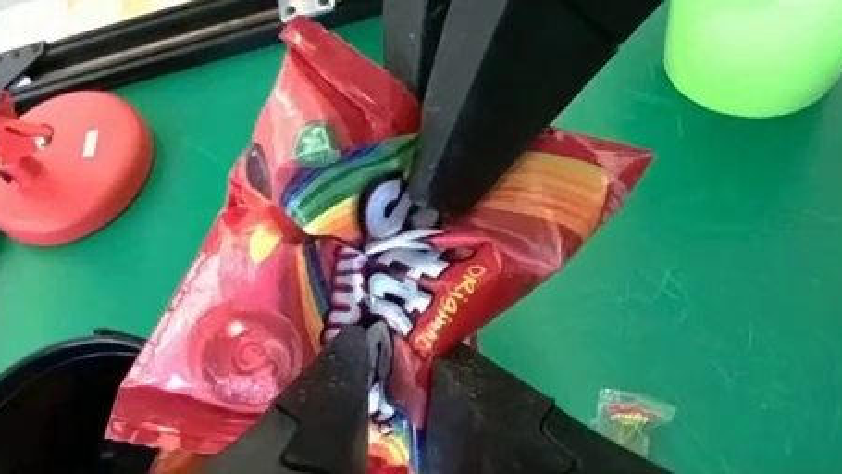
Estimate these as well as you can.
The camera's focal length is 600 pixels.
In terms of the image's left and right, which way does the green cup @ <789, 2> go to reach the red candy packet @ <328, 256>? Answer in JSON.
Answer: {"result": "left"}
Should the red candy packet @ <328, 256> go down or up in the frame in order to reach the green cup @ <789, 2>? Answer in JSON.
Answer: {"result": "up"}
The green cup @ <789, 2> is fixed in place. Closer to the camera or farther from it: which way does the red candy packet @ <328, 256> have to go to reach it? Answer in JSON.
Answer: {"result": "farther"}
